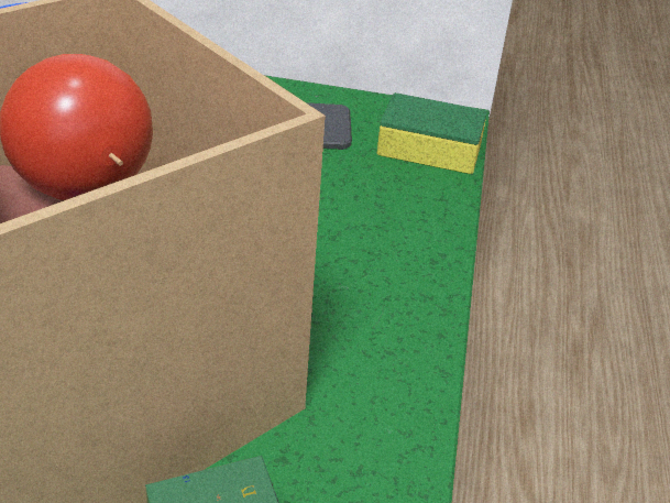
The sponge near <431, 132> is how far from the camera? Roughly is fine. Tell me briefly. Roughly 79cm.
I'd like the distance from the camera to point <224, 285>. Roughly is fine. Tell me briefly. Around 46cm.
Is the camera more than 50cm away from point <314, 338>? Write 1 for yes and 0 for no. 1
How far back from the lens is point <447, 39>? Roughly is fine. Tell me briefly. Roughly 107cm from the viewpoint.
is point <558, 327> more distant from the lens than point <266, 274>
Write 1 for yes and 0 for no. 1
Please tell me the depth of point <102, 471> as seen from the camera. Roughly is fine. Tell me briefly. Looks like 47cm.
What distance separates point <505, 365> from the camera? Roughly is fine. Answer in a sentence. I'd estimate 156cm.
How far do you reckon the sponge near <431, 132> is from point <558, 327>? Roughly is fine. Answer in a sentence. That's roughly 95cm.
